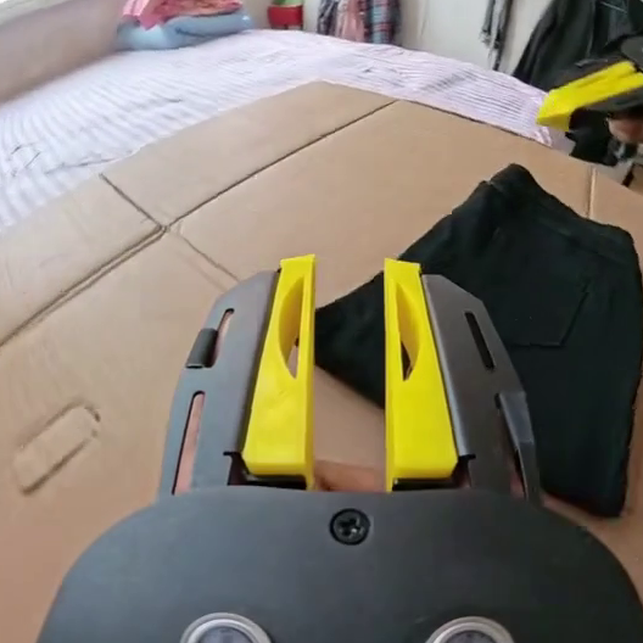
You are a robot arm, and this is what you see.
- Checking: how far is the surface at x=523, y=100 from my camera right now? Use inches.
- Roughly 41.3 in from the viewpoint.
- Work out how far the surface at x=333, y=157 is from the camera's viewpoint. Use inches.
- It's roughly 26.6 in from the lens.
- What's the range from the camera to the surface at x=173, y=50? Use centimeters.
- 153.7 cm, roughly.
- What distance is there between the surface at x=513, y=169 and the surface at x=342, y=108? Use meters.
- I'd say 0.564 m.
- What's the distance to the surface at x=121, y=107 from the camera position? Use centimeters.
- It's roughly 98.0 cm from the lens.
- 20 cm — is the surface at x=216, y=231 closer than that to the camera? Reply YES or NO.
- NO
